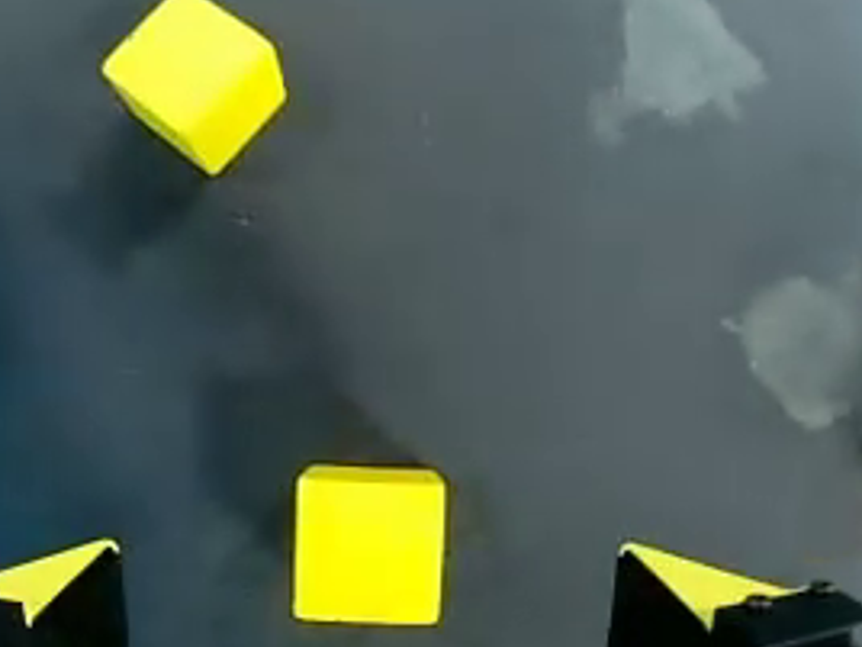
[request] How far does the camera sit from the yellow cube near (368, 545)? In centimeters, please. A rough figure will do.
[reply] 13 cm
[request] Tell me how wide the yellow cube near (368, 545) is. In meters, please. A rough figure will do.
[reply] 0.03 m
